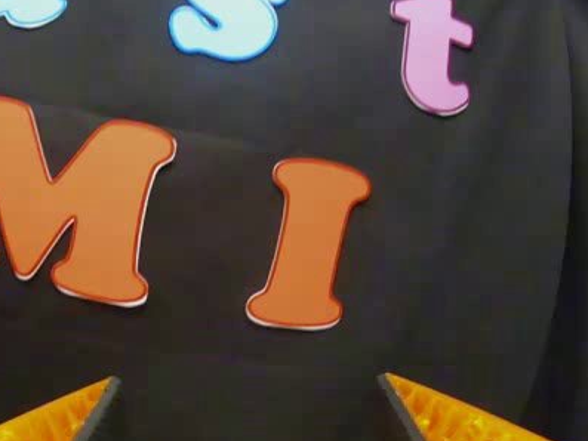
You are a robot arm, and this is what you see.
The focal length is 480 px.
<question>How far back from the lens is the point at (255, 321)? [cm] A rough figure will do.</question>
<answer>about 72 centimeters</answer>
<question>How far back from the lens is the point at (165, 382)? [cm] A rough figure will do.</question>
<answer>about 68 centimeters</answer>
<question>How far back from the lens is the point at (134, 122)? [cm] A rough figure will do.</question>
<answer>about 68 centimeters</answer>
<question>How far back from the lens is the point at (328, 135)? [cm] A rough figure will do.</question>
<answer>about 75 centimeters</answer>
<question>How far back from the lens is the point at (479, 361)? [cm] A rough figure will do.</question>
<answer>about 81 centimeters</answer>
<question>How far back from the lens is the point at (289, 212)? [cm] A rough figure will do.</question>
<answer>about 73 centimeters</answer>
